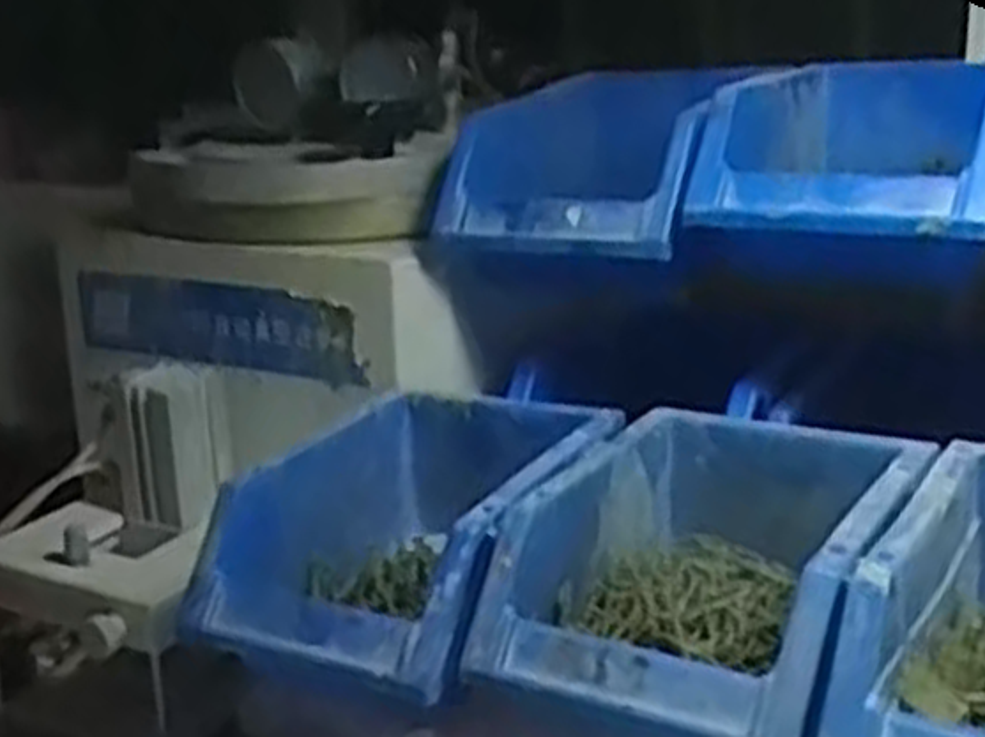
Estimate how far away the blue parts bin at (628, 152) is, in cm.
67.6
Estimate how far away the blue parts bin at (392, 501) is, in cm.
57.6
